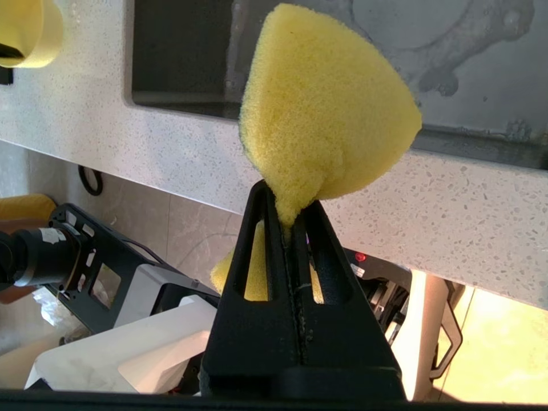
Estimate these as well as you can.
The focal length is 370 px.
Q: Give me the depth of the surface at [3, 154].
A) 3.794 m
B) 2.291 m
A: B
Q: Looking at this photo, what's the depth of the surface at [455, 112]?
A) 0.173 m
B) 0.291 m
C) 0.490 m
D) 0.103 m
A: C
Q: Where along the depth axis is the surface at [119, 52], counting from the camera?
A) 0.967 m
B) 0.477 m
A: B
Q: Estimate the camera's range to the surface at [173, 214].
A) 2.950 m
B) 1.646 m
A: B
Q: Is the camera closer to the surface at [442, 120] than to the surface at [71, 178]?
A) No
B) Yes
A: B
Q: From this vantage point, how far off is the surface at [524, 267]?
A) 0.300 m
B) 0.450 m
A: A
